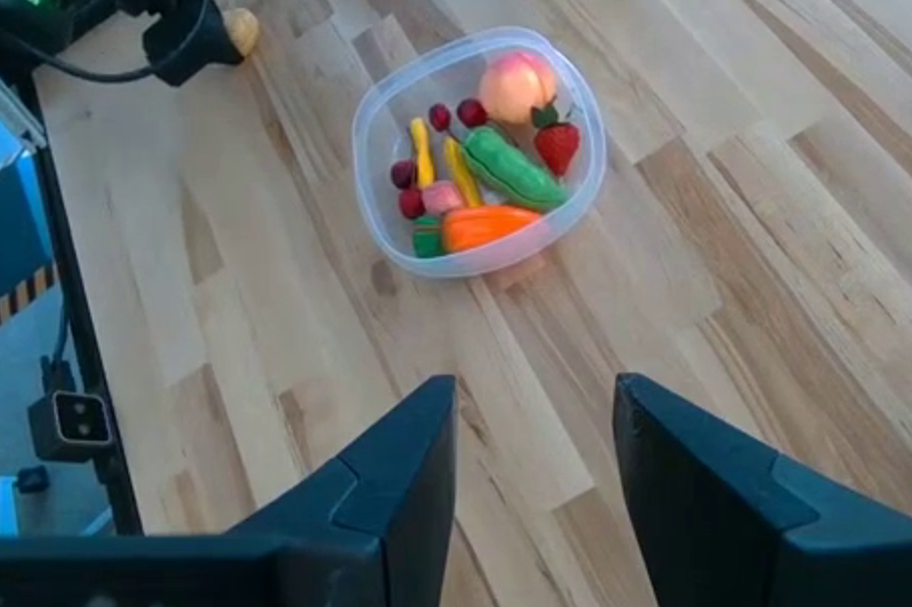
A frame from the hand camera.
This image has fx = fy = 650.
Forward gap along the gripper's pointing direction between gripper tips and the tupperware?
About 36.5 cm

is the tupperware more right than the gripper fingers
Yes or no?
No

